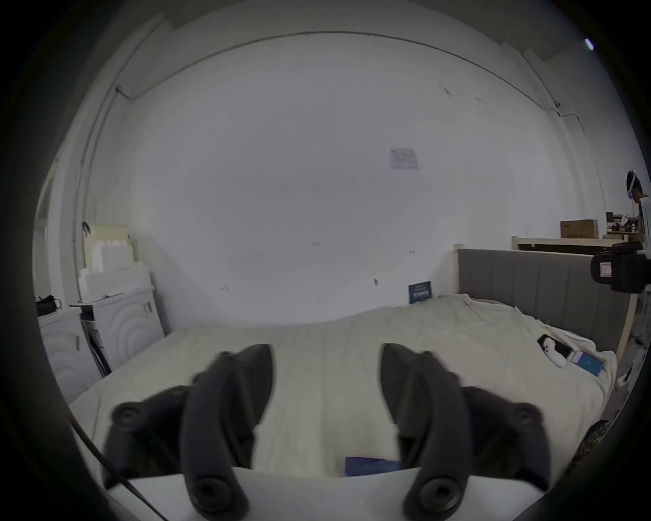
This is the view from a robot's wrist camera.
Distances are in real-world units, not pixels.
**Distance, the point at (408, 204) to the point at (400, 277)?**
About 489 mm.

**How far into the scene is the point at (400, 277), counting from the camera?**
Somewhere near 1192 mm.

**The point at (407, 168) is how far from the camera?**
Depth: 1145 mm.

**How far is the point at (194, 195) from where the picture was taken?**
The point at (194, 195) sits about 1107 mm away.

**Using depth, how far is the point at (407, 168) from the point at (194, 195)?**
My estimate is 1493 mm.

**From this vantage point, how far off is the point at (418, 197)?**
The camera is 1161 mm from the point at (418, 197).

